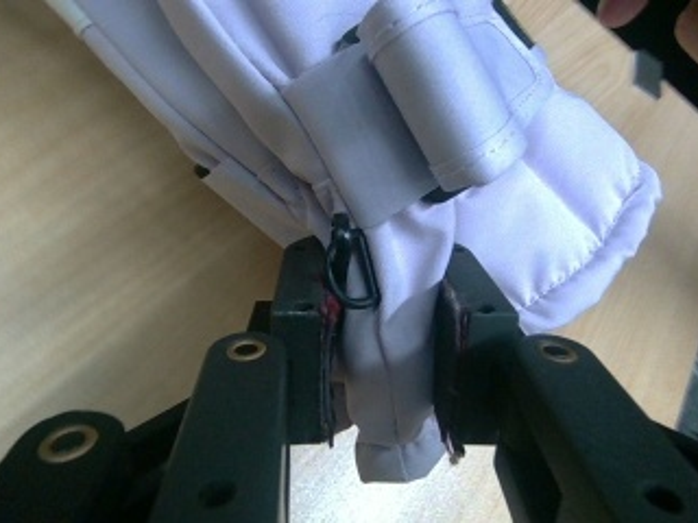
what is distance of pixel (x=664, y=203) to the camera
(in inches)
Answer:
Estimated at 11 in.
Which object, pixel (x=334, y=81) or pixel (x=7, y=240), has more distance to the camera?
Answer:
The more distant is pixel (x=7, y=240).
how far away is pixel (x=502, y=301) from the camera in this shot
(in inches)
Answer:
Pixel (x=502, y=301) sits about 3 in away.
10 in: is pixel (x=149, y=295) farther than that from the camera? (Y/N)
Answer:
N
